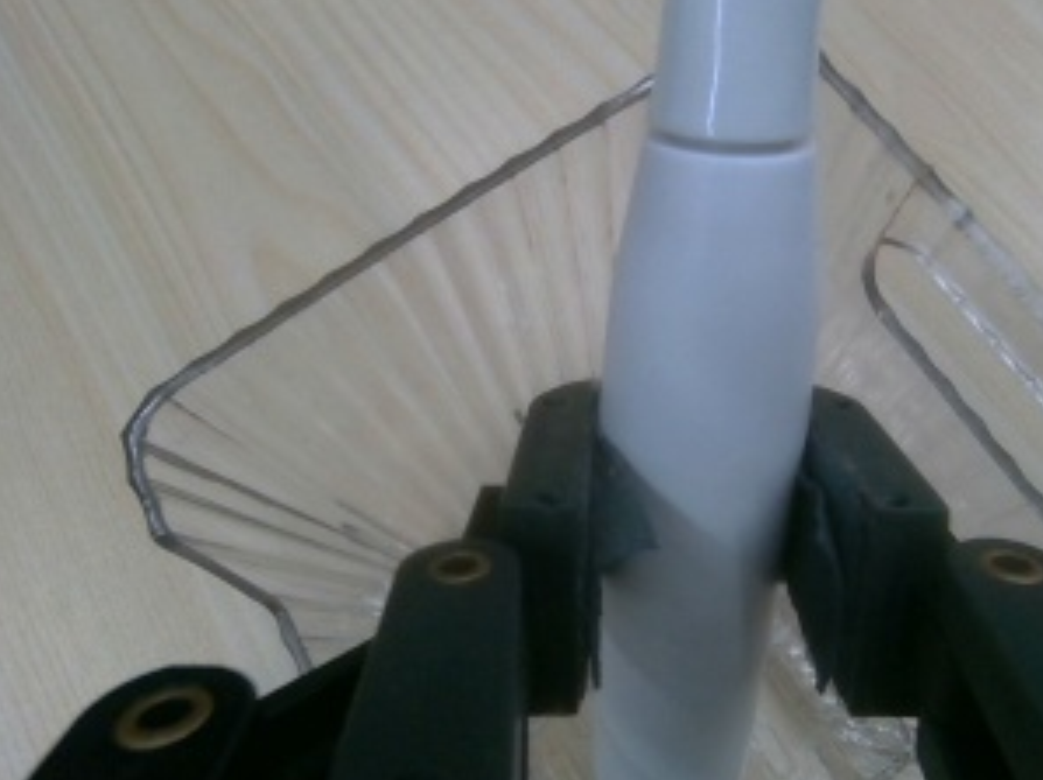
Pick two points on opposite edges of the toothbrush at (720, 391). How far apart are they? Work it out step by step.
Real size ≈ 2.4 cm
Edge pixels: (602, 378), (807, 402)
Size in pixels = √((807 − 602)² + (402 − 378)²) = 206 px
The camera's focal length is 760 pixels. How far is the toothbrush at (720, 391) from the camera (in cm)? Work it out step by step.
Distance from the camera = focal length × real size ÷ size in pixels = 760 × 2.4 ÷ 206 = 8.9 cm
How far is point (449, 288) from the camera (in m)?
0.205
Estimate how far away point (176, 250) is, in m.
0.209
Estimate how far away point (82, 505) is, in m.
0.186
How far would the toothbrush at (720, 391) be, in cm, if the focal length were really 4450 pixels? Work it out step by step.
Distance from the camera = focal length × real size ÷ size in pixels = 4450 × 2.4 ÷ 206 = 51.8 cm
